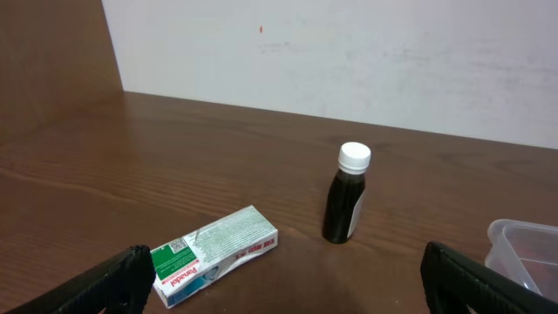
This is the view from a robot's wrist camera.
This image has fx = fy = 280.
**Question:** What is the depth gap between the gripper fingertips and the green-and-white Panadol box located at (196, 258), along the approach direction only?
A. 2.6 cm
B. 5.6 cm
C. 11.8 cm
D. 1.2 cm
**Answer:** C. 11.8 cm

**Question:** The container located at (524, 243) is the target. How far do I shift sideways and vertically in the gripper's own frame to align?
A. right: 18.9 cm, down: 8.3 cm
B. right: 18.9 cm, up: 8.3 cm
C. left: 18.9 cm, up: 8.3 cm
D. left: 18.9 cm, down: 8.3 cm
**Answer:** A. right: 18.9 cm, down: 8.3 cm

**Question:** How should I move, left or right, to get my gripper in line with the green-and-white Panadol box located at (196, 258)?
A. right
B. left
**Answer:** B. left

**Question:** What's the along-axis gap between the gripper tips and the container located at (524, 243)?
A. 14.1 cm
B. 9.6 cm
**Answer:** B. 9.6 cm

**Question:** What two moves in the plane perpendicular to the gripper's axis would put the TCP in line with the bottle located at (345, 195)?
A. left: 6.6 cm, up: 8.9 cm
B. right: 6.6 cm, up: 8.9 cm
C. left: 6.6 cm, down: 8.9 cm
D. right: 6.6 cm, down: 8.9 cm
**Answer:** D. right: 6.6 cm, down: 8.9 cm

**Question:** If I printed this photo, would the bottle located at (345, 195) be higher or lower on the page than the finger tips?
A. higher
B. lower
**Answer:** A. higher

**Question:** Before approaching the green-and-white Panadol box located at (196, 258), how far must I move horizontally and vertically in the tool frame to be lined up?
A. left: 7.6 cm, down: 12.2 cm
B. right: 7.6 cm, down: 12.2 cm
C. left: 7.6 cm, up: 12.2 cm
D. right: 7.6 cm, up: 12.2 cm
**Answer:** A. left: 7.6 cm, down: 12.2 cm

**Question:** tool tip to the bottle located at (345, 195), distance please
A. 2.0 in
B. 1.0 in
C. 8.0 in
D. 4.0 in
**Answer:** C. 8.0 in

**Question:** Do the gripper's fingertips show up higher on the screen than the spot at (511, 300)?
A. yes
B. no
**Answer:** A. yes

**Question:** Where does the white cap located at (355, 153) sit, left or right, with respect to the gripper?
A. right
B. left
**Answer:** A. right

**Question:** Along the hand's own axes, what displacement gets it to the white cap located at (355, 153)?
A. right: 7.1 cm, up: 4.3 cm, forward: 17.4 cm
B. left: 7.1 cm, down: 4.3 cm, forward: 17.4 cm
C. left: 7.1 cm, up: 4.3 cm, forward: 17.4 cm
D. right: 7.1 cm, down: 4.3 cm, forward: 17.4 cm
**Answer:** D. right: 7.1 cm, down: 4.3 cm, forward: 17.4 cm

